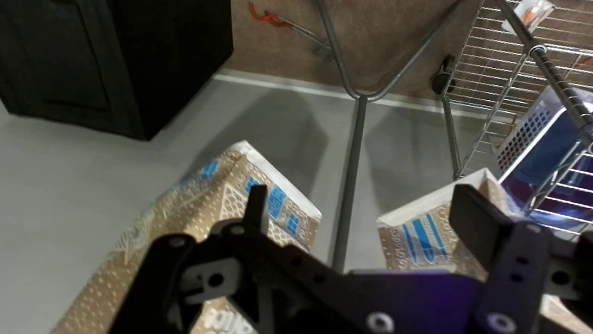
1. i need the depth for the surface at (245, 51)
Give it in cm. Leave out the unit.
160
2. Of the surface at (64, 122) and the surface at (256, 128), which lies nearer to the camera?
surface at (64, 122)
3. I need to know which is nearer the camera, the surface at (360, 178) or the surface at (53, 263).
surface at (53, 263)
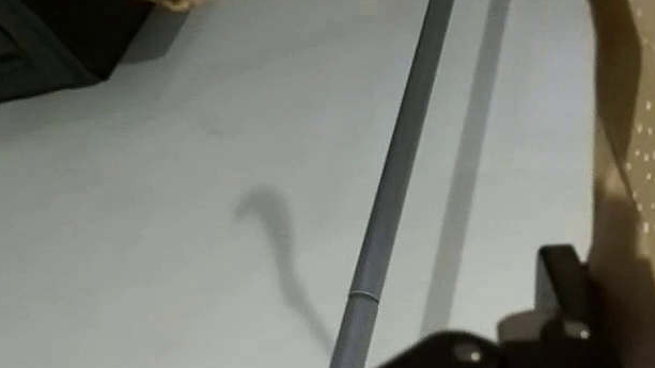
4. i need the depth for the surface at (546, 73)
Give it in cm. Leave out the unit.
96
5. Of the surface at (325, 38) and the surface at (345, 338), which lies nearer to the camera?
surface at (345, 338)
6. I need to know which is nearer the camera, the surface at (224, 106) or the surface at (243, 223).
surface at (243, 223)
